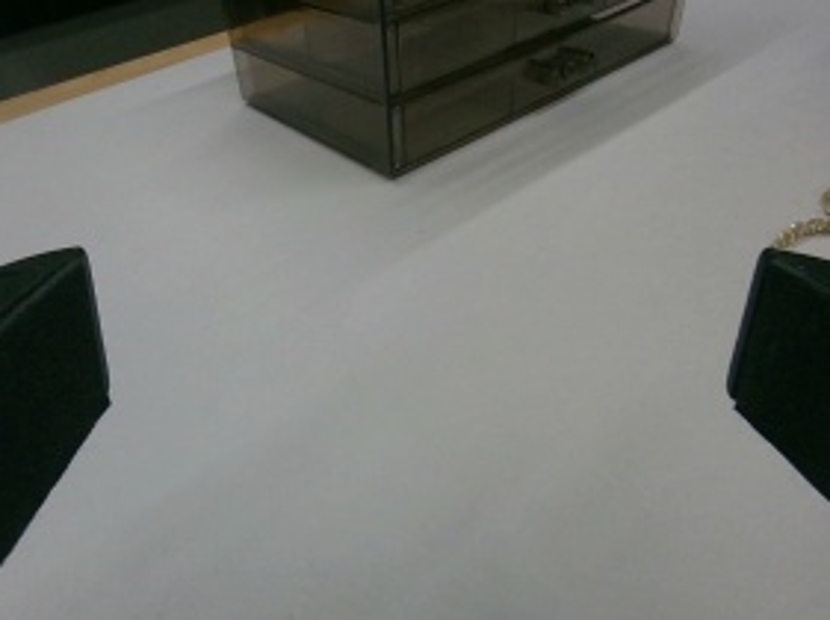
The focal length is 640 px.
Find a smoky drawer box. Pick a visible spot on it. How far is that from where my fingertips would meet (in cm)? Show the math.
Where the fingertips would meet: pixel (429, 310), depth ≈ 11.2 cm
Smoky drawer box: pixel (456, 33), depth ≈ 27.7 cm
Forward = object depth - fingertip depth = 27.7 - 11.2 = 16.5 cm
Right of the fingertips ≈ 2.6 cm
Down from the fingertips ≈ -11.7 cm
Total distance = sqrt(forward^2 + right^2 + down^2) = sqrt(16.5^2 + 2.6^2 + (-11.7)^2) = 20.4 cm
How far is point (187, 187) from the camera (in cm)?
30.4
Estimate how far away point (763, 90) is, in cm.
33.5
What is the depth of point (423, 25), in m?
0.263
